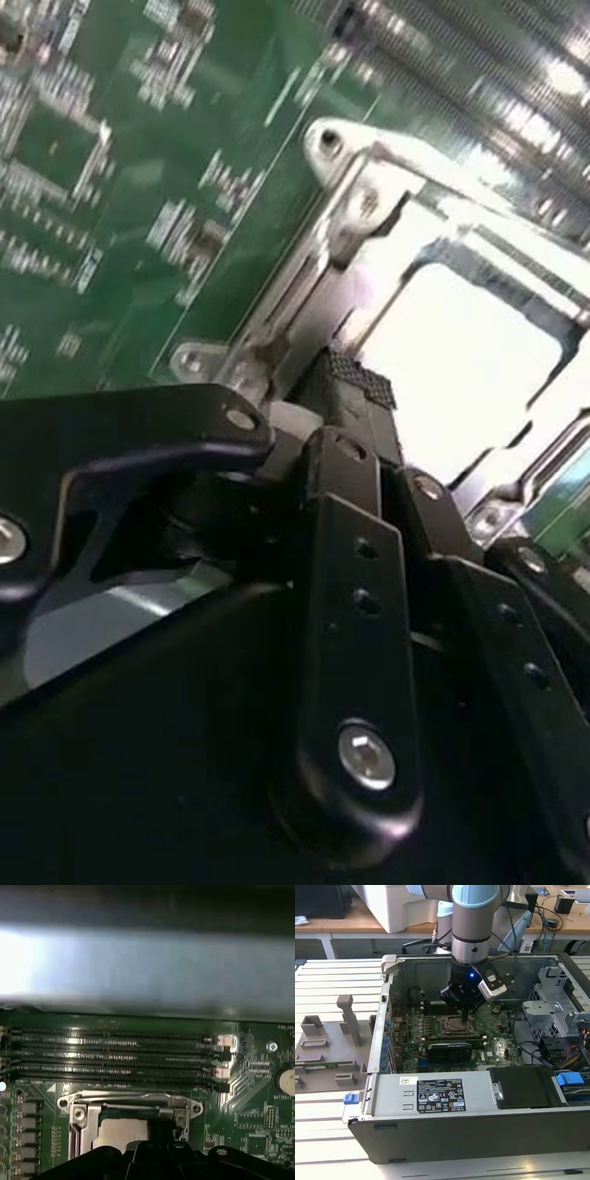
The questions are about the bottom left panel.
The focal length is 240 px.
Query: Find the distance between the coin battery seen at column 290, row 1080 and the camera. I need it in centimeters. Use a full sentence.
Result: From the viewpoint of this photo, the coin battery seen at column 290, row 1080 is 17.1 cm away.
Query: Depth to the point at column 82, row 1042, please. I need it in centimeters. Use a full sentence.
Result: The depth of the point at column 82, row 1042 is 17.2 cm.
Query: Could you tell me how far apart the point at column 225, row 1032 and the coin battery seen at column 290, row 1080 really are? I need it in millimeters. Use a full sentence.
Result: The segment joining the point at column 225, row 1032 and the coin battery seen at column 290, row 1080 has a length of 56 mm.
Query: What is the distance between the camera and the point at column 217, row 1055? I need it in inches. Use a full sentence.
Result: The camera sees the point at column 217, row 1055 at a depth of 6.4 in.
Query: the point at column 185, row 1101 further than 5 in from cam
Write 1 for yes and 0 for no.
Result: 1
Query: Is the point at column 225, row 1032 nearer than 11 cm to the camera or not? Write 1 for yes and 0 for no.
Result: 0
